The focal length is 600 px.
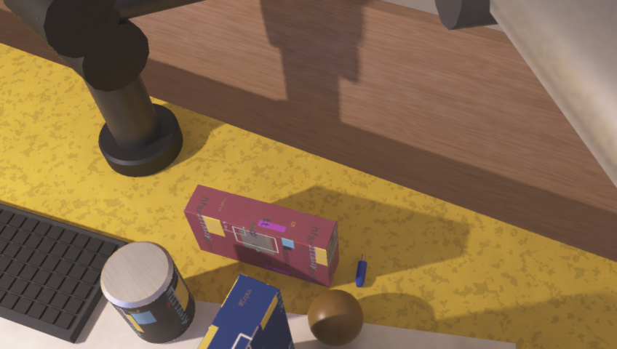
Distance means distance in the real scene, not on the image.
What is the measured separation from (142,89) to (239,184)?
0.563 feet

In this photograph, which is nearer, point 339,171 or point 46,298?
point 46,298

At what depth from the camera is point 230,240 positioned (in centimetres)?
68.8

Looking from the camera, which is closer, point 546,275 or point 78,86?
point 546,275

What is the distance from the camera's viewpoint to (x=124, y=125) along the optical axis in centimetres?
75.6

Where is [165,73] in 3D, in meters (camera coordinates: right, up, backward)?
(-0.275, 0.195, -1.161)

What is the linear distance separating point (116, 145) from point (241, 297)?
390 millimetres

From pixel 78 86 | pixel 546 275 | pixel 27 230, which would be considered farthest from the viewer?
pixel 78 86

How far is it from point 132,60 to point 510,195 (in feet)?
2.027

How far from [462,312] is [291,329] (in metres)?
0.192

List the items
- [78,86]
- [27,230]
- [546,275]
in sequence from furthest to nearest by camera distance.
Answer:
[78,86], [27,230], [546,275]

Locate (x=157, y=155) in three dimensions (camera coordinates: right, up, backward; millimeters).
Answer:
(-198, 24, -791)

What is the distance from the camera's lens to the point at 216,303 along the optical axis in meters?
0.699

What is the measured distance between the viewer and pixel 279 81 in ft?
3.329

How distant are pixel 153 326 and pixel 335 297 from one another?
193mm

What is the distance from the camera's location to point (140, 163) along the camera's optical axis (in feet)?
2.580

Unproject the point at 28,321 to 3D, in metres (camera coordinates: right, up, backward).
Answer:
(-0.318, -0.167, -0.687)

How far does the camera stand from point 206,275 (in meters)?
0.722

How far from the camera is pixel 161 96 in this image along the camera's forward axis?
48.71 inches

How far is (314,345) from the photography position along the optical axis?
66.3 cm

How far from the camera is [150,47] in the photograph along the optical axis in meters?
1.117

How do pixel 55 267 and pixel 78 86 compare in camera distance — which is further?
pixel 78 86

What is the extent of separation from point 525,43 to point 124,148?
0.564m
